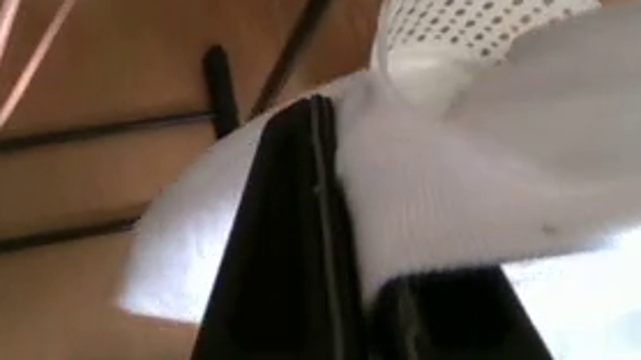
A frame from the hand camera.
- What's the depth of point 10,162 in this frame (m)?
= 1.21
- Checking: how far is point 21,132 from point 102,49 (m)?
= 0.20
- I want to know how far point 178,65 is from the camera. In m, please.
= 1.31
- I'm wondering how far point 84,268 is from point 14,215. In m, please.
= 0.14
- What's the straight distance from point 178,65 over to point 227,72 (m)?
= 0.09
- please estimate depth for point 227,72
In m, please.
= 1.30
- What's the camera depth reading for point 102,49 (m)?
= 1.29
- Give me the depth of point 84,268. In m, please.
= 1.19
